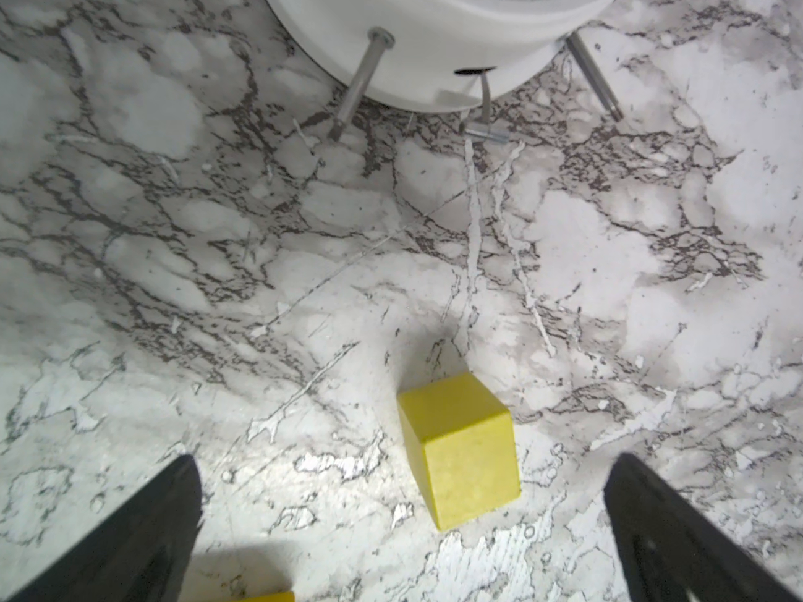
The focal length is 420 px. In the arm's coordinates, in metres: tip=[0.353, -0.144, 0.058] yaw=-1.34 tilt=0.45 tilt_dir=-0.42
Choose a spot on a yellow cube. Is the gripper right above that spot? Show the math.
Yellow cube: at (458, 459)
Spot straight below the gripper: (353, 382)
Error right in the picture: about 0.027 m
Error up in the picture: about -0.013 m
Picture right, in the arm's axes = (cos(yaw), sin(yaw)) = (cos(-1.34), sin(-1.34)) = (0.229, -0.973)
Picture up, in the arm's axes = (-sin(yaw), cos(yaw)) = (0.973, 0.229)
Move = error right * picture right + error up * picture up = 0.027 * (0.229, -0.973) + (-0.013) * (0.973, 0.229) = (-0.006, -0.029) m
Target = tip + move = (0.353, -0.144) + (-0.006, -0.029) = (0.347, -0.173) m
Distance to move = sqrt((-0.006)^2 + (-0.029)^2) = 0.030 m
Lined up (within 0.02 m)? 0.030 >= 0.02, so no
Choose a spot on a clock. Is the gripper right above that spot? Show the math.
Clock: at (433, 11)
Spot straight below the gripper: (353, 382)
Error right in the picture: about 0.008 m
Error up in the picture: about 0.097 m
Picture right, in the arm's axes = (cos(yaw), sin(yaw)) = (cos(-1.34), sin(-1.34)) = (0.229, -0.973)
Picture up, in the arm's axes = (-sin(yaw), cos(yaw)) = (0.973, 0.229)
Move = error right * picture right + error up * picture up = 0.008 * (0.229, -0.973) + 0.097 * (0.973, 0.229) = (0.096, 0.014) m
Target = tip + move = (0.353, -0.144) + (0.096, 0.014) = (0.449, -0.130) m
Distance to move = sqrt(0.096^2 + 0.014^2) = 0.097 m
Lined up (within 0.02 m)? 0.097 >= 0.02, so no
